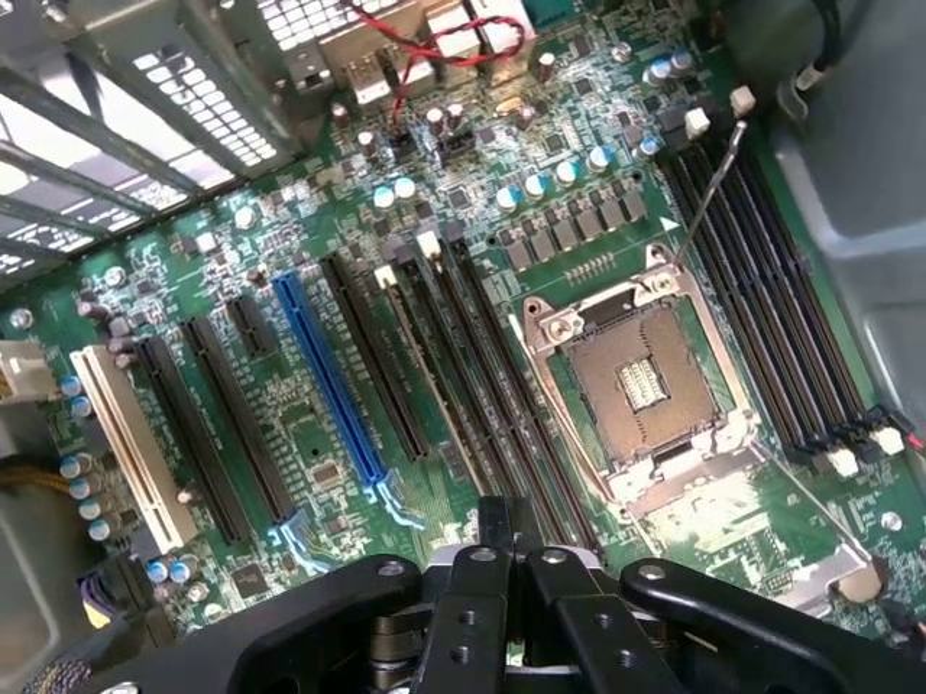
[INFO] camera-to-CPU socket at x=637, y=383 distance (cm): 23.7
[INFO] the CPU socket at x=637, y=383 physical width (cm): 7.7
